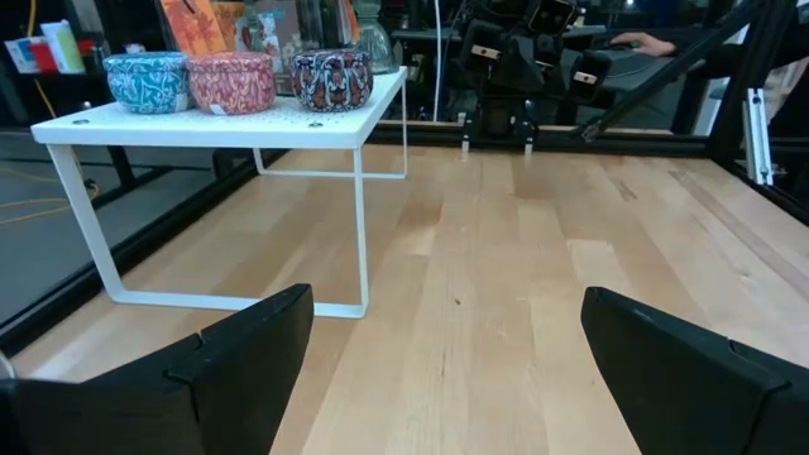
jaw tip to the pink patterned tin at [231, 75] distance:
26.2 cm
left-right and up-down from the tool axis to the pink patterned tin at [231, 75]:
left by 13.7 cm, then up by 6.2 cm
